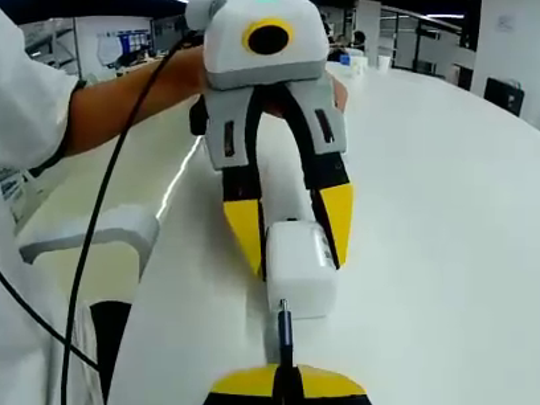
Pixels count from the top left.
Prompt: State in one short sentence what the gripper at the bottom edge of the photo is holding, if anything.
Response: It is holding a slim, dark tool with a metal tip.

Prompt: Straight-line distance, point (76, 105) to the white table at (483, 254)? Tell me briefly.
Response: It comes to 45.5 centimeters.

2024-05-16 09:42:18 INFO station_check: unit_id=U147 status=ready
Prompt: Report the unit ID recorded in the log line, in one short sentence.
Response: The unit ID is U147.

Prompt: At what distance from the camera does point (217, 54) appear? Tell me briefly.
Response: Maybe 15.5 centimeters.

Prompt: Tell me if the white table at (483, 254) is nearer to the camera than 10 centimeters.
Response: Nope.

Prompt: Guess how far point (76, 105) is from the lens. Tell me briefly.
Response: Its depth is about 26.6 centimeters.

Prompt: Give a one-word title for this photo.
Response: Gripper

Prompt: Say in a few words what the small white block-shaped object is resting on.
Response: A white table

